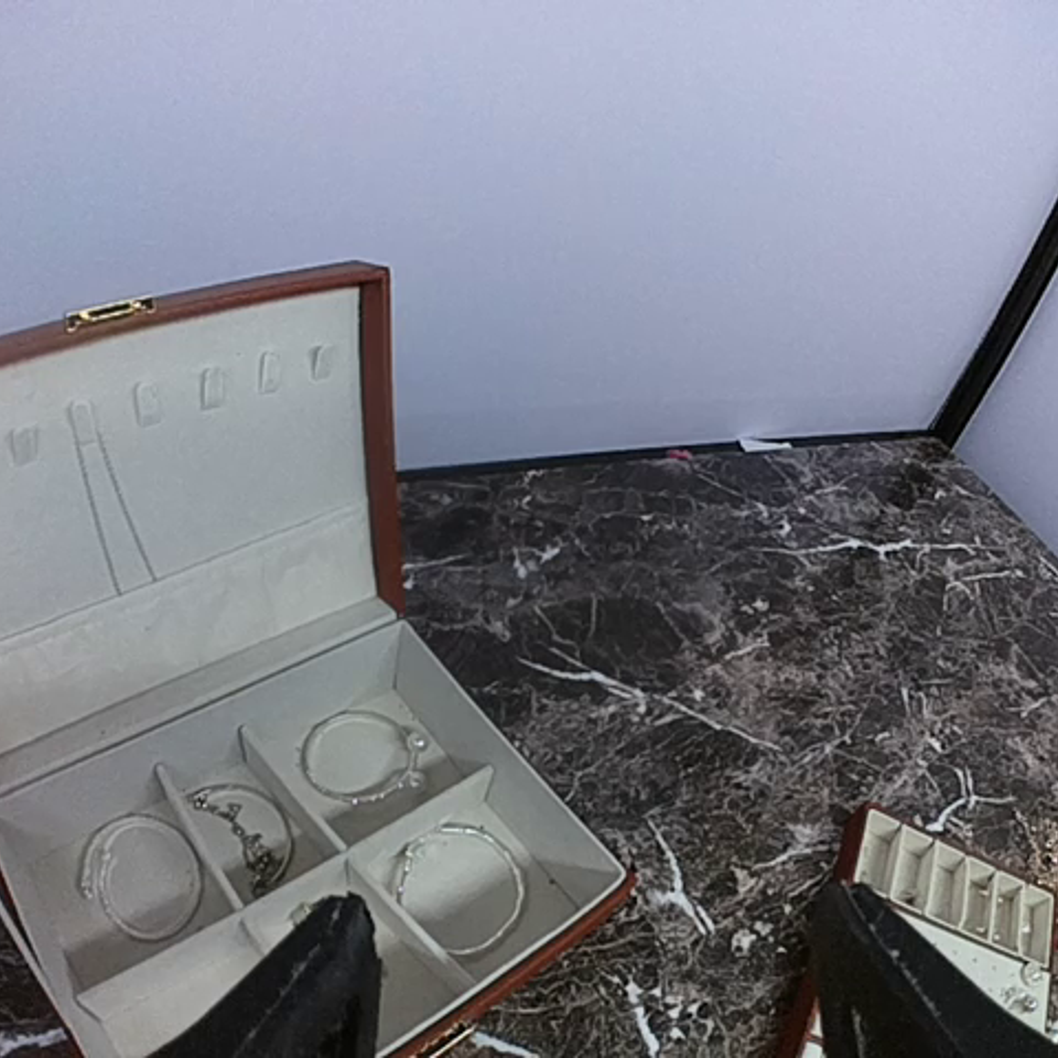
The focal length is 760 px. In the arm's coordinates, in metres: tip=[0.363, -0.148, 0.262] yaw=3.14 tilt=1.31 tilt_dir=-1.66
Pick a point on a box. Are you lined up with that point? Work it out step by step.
Box: at (150, 556)
Where the gripper would land, going straight down: below the picture
Error right in the picture ≈ -0.149 m
Error up in the picture ≈ 0.170 m
Picture right, in the arm's axes = (cos(yaw), sin(yaw)) = (cos(3.14), sin(3.14)) = (-1.000, 0.002)
Picture up, in the arm's axes = (-sin(yaw), cos(yaw)) = (-0.002, -1.000)
Move = error right × picture right + error up × picture up = -0.149 × (-1.000, 0.002) + 0.170 × (-0.002, -1.000) = (0.149, -0.170) m
Goal = tip + move = (0.363, -0.148) + (0.149, -0.170) = (0.512, -0.318) m
Distance to move = √(0.149² + (-0.170)²) = 0.226 m
Lined up (within 0.02 m)? 0.226 ≥ 0.02, so no
